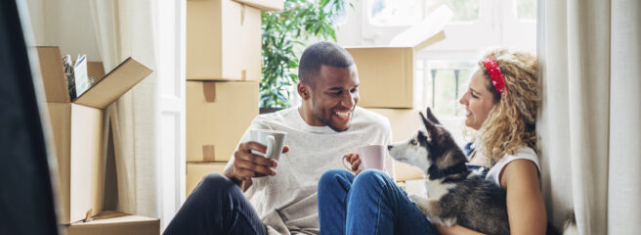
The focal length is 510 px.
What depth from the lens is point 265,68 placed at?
10.2 ft

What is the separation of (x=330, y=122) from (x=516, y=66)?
66 centimetres

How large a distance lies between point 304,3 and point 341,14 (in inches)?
14.4

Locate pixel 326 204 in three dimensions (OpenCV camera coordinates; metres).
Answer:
(0.02, 0.23, 1.37)

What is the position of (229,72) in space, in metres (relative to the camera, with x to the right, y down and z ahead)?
(-0.43, -0.21, 2.42)

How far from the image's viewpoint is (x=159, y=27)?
1.61 metres

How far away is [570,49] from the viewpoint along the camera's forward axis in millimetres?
1027

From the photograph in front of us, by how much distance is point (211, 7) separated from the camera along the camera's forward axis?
2.36m

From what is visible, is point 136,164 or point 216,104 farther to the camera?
point 216,104

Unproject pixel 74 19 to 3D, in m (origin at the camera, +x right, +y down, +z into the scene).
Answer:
(-0.81, -0.32, 1.70)

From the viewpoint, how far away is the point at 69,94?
1.34m

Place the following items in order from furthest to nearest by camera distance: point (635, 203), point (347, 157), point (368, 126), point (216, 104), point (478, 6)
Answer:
1. point (478, 6)
2. point (216, 104)
3. point (368, 126)
4. point (347, 157)
5. point (635, 203)

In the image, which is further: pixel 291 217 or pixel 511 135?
pixel 291 217

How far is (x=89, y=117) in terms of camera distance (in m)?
1.37

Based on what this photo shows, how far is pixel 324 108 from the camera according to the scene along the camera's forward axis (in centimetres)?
171

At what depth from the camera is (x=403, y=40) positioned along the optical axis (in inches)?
99.3

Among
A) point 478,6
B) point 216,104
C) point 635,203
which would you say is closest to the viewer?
point 635,203

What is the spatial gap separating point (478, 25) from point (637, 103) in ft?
8.72

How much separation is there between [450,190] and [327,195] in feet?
1.08

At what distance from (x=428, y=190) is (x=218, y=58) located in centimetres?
140

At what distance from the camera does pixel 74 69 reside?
1.33m

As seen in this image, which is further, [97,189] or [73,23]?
[73,23]

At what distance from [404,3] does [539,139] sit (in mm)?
2531
